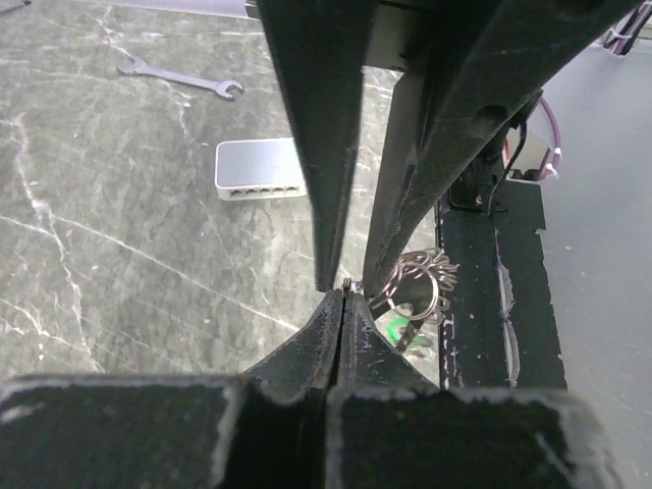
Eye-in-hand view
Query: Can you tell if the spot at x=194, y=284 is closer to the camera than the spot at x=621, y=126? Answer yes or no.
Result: Yes
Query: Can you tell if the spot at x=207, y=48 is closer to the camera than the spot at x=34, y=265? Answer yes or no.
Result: No
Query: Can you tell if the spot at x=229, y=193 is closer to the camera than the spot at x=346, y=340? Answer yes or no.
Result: No
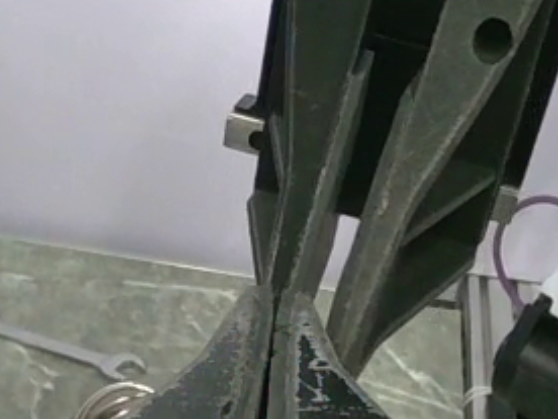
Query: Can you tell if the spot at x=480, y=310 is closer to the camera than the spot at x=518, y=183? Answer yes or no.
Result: No
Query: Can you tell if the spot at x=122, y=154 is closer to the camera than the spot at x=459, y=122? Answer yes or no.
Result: No
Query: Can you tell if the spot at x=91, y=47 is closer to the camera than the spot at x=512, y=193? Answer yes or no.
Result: No
